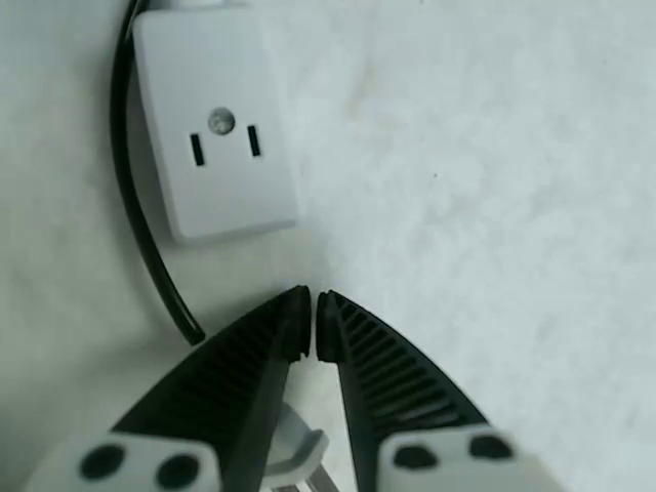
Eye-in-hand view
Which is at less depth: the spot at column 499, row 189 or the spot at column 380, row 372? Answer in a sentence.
The spot at column 380, row 372 is closer.

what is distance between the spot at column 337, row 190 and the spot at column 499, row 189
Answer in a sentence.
The distance is about 1.9 inches.

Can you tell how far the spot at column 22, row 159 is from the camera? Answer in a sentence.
The spot at column 22, row 159 sits about 4.4 inches away.

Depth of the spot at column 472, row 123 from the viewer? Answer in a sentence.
I'd say 5.3 inches.

